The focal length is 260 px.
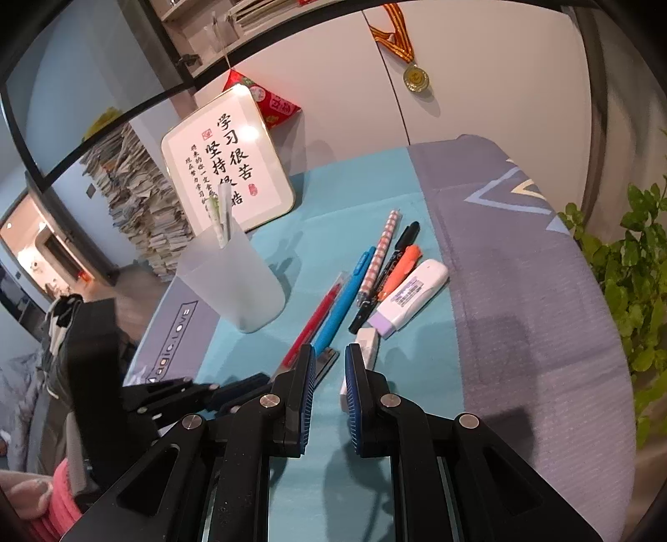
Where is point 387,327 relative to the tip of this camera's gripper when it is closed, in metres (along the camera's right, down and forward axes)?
(0.041, -0.005, 0.059)

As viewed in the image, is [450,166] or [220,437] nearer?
[220,437]

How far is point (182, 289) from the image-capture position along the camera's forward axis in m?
0.366

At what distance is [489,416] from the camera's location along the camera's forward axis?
125mm

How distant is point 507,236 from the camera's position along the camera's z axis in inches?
8.13

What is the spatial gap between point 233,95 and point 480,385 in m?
0.481

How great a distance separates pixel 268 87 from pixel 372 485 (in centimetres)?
73.2

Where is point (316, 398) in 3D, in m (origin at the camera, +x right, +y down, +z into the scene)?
(-0.012, 0.086, 0.182)

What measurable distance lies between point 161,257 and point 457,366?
1650 mm

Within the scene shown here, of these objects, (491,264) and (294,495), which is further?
(491,264)

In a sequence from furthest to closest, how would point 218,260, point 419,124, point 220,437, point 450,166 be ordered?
point 419,124 → point 450,166 → point 218,260 → point 220,437

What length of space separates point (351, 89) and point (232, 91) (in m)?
0.295

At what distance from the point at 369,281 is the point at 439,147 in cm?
31.1

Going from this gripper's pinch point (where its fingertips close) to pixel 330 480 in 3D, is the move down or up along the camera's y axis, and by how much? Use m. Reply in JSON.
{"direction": "down", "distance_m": 0.094}

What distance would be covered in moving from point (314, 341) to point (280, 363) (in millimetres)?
36

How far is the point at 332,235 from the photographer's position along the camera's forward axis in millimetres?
305

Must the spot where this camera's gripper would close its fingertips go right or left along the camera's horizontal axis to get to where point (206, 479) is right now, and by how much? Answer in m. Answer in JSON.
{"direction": "left", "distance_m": 0.034}

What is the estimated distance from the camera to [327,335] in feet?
0.682

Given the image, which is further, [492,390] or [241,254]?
[241,254]

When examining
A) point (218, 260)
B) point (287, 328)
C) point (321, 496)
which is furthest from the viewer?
point (287, 328)

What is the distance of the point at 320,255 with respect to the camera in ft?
0.950

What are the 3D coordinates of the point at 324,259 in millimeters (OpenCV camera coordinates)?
(-8, -28, 283)

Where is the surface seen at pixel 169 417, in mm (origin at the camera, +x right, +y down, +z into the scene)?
(-113, 92, 135)

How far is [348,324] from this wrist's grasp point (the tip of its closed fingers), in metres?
0.088

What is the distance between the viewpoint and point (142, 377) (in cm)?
26.4

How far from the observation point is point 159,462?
0.145 ft

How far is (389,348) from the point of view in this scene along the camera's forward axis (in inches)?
7.41
